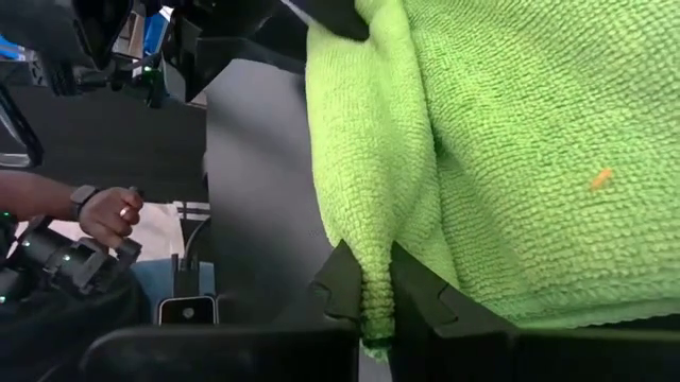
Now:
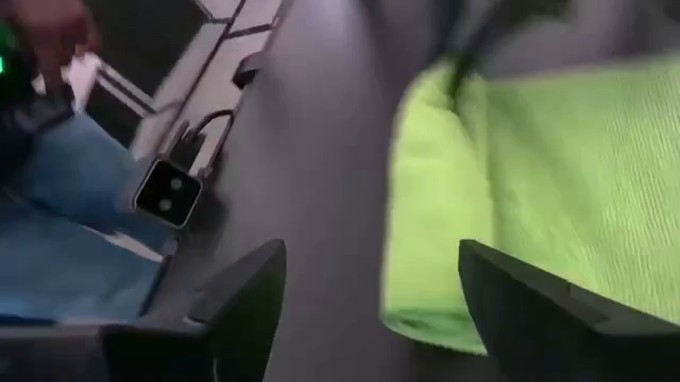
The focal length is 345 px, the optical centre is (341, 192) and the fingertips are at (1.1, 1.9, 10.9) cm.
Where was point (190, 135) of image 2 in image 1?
[184, 262]
